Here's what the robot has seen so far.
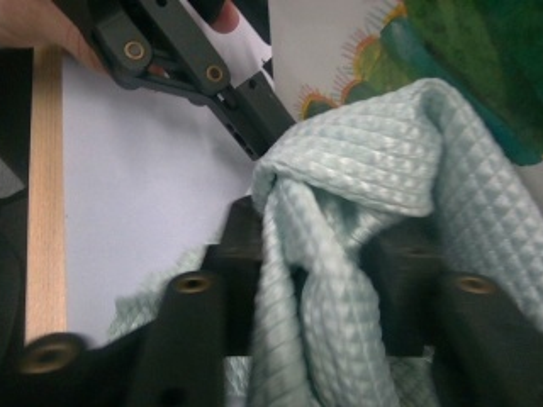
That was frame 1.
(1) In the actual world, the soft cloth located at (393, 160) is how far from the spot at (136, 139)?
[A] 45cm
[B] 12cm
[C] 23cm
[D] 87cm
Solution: [B]
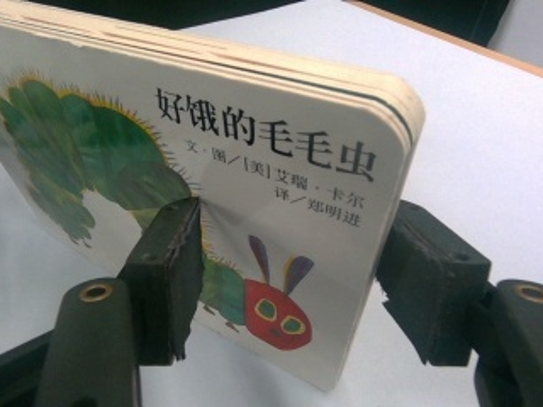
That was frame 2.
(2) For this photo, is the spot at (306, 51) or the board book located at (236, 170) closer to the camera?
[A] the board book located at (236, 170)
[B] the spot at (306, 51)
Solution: [A]
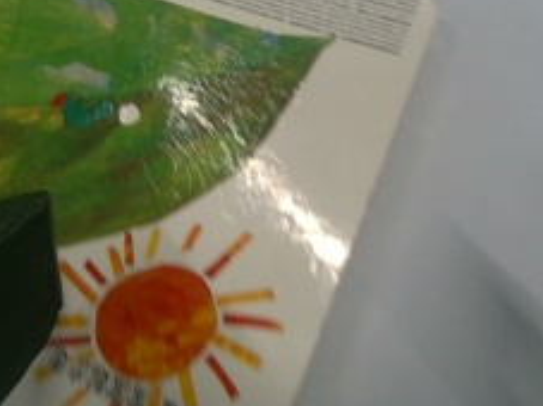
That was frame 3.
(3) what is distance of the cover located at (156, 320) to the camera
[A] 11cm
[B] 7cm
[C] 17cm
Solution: [A]
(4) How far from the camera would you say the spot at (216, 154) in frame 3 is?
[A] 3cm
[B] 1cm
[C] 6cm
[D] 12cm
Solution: [D]
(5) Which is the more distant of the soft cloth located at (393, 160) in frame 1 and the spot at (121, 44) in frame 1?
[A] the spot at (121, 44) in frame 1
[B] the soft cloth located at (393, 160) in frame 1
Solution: [A]
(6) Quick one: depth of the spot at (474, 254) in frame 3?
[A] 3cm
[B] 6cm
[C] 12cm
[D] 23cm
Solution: [C]
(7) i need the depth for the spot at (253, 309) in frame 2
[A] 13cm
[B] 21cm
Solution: [A]
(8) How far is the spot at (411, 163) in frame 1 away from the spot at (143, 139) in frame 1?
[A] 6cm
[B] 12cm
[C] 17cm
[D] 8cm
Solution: [B]
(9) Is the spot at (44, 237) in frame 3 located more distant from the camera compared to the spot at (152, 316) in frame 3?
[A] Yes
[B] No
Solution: [B]
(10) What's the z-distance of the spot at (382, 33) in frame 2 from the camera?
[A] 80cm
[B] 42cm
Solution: [B]
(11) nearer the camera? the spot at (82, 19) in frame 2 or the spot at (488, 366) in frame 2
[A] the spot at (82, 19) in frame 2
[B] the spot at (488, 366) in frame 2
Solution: [B]
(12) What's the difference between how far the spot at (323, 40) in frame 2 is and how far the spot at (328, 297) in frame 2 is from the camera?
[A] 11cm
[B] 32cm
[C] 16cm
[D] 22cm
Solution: [B]
